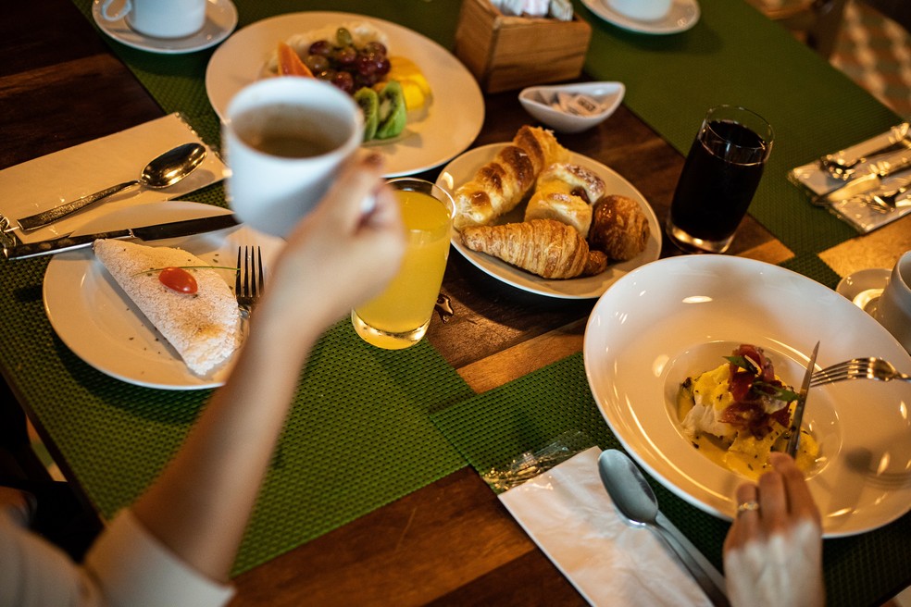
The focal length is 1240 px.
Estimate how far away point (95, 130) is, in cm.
110.5
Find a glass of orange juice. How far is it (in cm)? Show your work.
Location: (414, 272)
Edge pixels: (388, 348), (434, 185)
Apparent size = sqrt((434 - 388)^2 + (348 - 185)^2) = 169 px
Actual size: about 13.2 cm
Depth = focal length * actual size / apparent size = 1240 * 13.2 / 169 = 96.9 cm
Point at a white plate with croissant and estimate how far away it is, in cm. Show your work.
Location: (546, 230)
Edge pixels: (437, 184), (655, 258)
Apparent size = sqrt((655 - 437)^2 + (258 - 184)^2) = 230 px
Actual size: about 19.7 cm
Depth = focal length * actual size / apparent size = 1240 * 19.7 / 230 = 106.2 cm
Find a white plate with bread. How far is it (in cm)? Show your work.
Location: (119, 317)
Edge pixels: (71, 349), (242, 225)
Apparent size = sqrt((242 - 71)^2 + (349 - 225)^2) = 211 px
Actual size: about 15.8 cm
Depth = focal length * actual size / apparent size = 1240 * 15.8 / 211 = 92.9 cm
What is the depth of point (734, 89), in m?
1.357
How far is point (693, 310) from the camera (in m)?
1.048
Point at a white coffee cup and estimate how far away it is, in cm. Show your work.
Location: (286, 148)
Edge pixels: (247, 222), (321, 81)
Apparent size = sqrt((321 - 247)^2 + (222 - 81)^2) = 159 px
Actual size: about 9.8 cm
Depth = focal length * actual size / apparent size = 1240 * 9.8 / 159 = 76.4 cm
